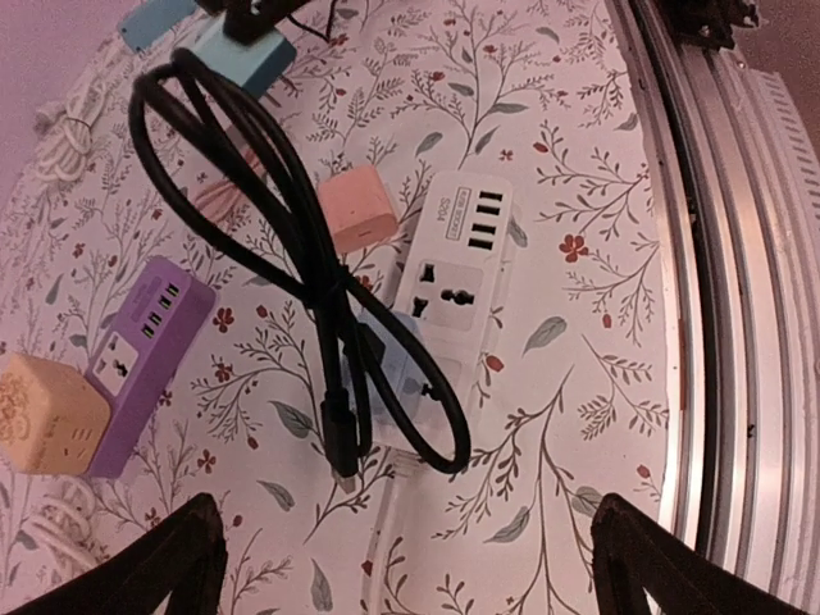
In this image, the closer of the pink cube at 359,212 and the white power strip at 451,263 to the gripper's fingertips is the white power strip.
Of the pale blue adapter and the purple strip at 144,360, the object with the larger distance to the gripper's fingertips is the purple strip.
The side of the image the tan cube at 45,413 must move toward to reach the white power strip at 451,263 is the right.
Considering only the image's vertical axis, the way the white power strip at 451,263 lies from the tan cube at 45,413 is up.
